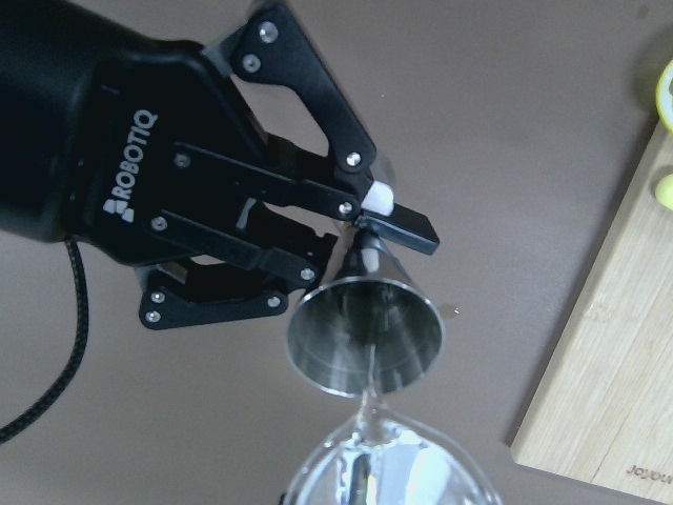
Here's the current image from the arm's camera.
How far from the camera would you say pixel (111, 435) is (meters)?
0.455 meters

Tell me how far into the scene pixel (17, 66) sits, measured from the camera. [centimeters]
12.4 centimeters

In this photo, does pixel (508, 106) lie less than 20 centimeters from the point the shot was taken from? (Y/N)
N

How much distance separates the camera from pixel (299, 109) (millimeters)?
338 millimeters

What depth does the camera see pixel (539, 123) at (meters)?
0.323 meters

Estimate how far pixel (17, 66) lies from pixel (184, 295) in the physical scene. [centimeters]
9.4 centimeters

